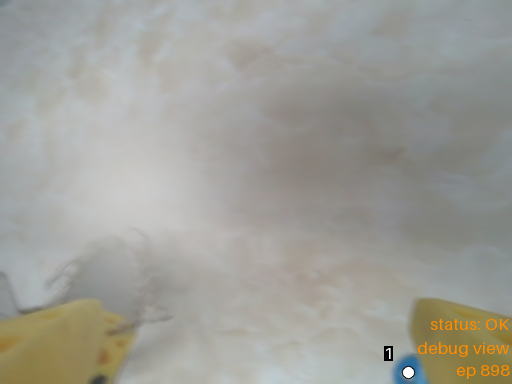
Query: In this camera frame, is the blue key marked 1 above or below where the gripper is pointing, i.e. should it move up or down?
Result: Down
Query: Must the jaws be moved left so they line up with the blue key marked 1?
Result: No
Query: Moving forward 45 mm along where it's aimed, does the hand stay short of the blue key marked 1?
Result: No
